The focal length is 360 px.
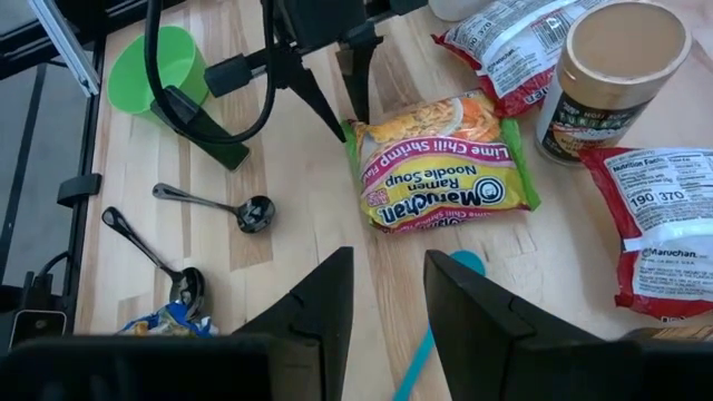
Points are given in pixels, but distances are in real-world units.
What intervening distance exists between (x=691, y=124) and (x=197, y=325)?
42.4cm

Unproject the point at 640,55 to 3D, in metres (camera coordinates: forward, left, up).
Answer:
(0.195, -0.153, 0.080)

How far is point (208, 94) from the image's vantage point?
1.425ft

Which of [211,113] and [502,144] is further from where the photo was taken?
[211,113]

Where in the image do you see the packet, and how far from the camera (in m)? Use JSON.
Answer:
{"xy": [447, 162], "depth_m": 0.277}

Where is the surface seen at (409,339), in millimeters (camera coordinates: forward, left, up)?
(281, -40, -106)

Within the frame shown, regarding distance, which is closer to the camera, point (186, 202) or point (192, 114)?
point (192, 114)

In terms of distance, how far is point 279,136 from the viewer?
15.06 inches

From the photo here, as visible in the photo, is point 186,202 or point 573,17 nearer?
point 573,17

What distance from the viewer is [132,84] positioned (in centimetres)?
43.9

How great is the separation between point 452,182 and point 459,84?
125mm

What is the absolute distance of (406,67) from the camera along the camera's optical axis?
368 millimetres

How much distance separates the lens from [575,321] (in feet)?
0.836

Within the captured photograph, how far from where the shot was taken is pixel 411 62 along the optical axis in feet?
1.207

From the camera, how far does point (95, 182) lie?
1.406ft

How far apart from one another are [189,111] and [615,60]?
1.021 ft

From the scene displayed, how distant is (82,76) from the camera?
48.7cm

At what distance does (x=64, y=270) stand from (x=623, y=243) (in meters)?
0.519
